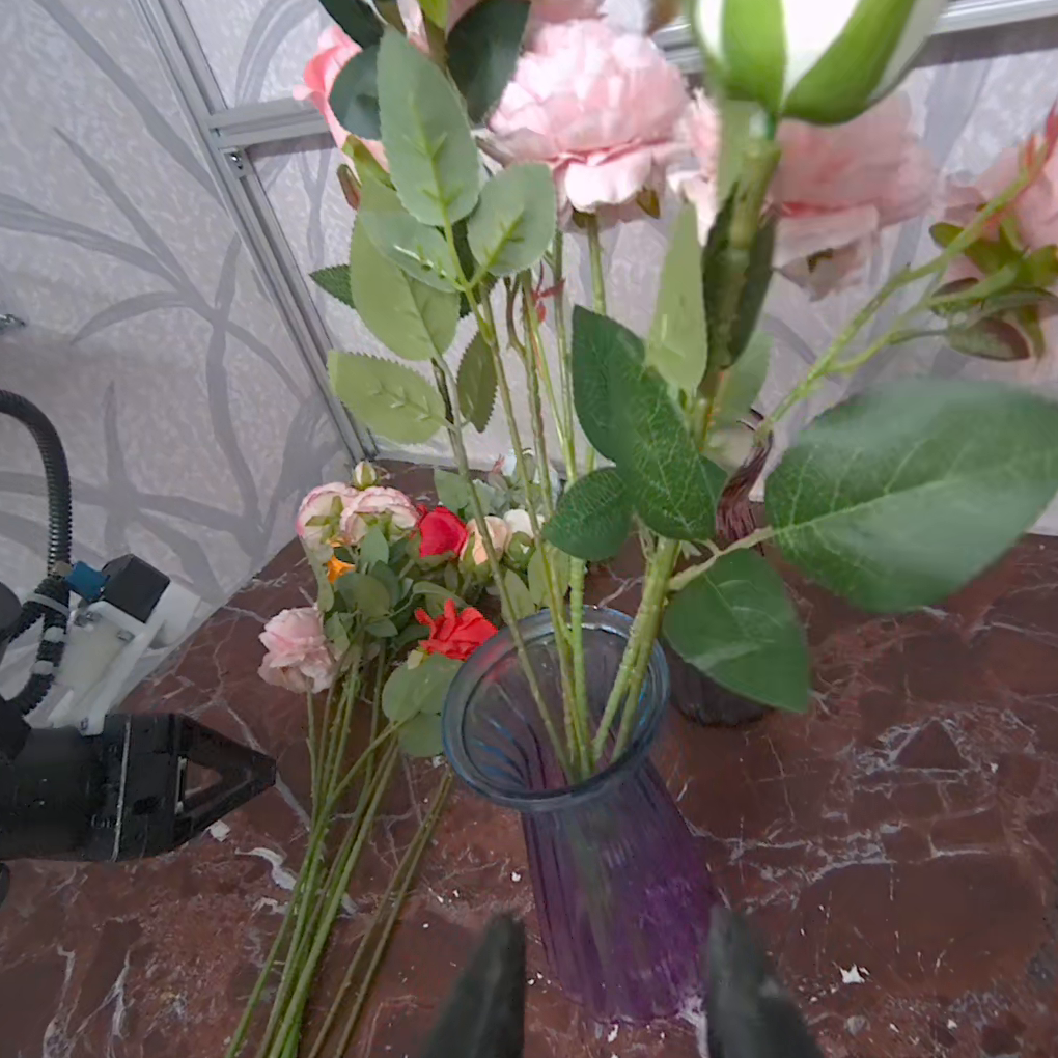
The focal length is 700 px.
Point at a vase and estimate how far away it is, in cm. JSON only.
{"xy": [622, 886], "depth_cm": 32.9}
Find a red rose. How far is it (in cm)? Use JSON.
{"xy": [442, 531], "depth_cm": 66.3}
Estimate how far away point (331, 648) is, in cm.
60.9
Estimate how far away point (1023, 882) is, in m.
0.416
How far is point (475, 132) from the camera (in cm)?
24.3
